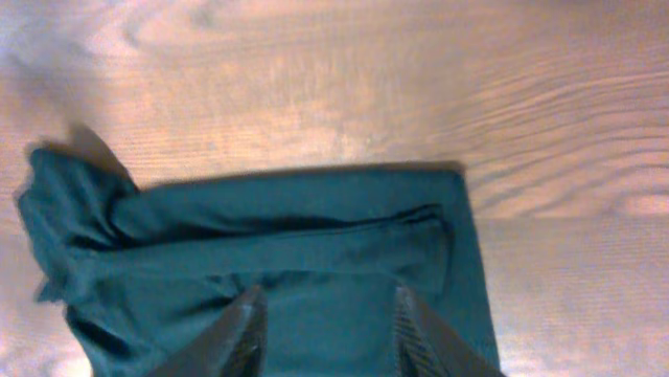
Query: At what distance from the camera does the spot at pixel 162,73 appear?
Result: Somewhere near 41.7 centimeters.
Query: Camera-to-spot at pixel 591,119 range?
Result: Looks like 30.4 centimeters.
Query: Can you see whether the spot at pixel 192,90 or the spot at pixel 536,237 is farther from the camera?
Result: It's the spot at pixel 192,90.
